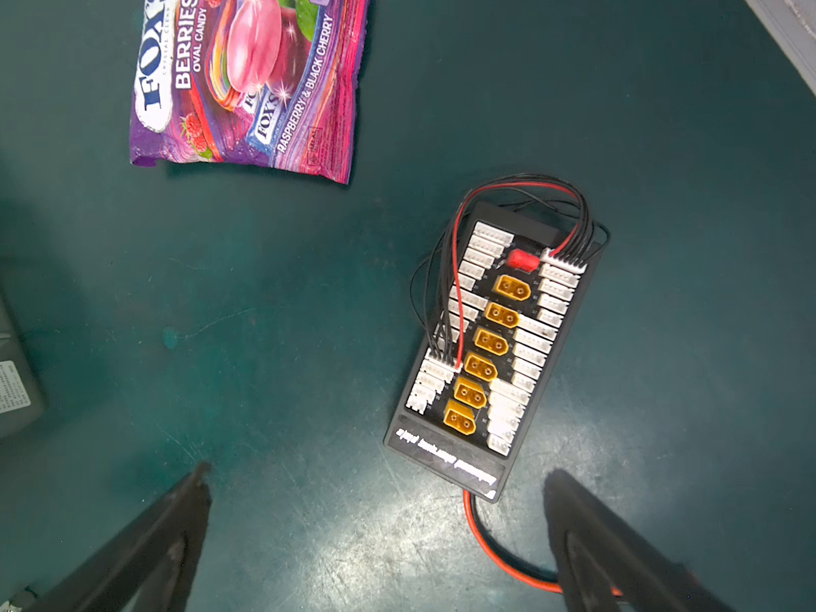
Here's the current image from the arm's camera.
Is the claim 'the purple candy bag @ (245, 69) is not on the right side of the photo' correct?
yes
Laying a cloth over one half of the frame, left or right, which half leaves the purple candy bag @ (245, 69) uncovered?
right
